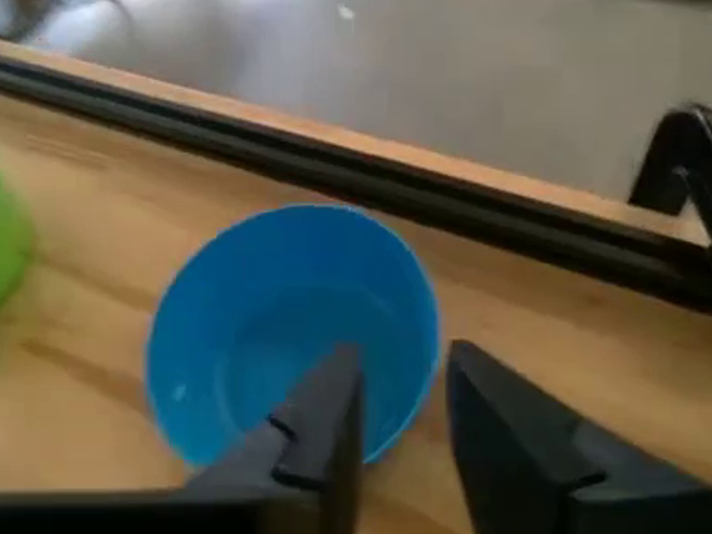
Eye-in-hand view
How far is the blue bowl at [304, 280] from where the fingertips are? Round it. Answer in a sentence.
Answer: It's 0.18 meters.
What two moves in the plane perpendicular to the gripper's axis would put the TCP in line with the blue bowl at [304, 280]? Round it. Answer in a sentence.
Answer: It's 0.03 meters to the left and 0.05 meters down.
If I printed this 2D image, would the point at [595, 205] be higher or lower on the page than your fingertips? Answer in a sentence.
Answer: The point at [595, 205] is higher in the 2D image.
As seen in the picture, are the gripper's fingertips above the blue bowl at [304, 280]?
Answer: No.
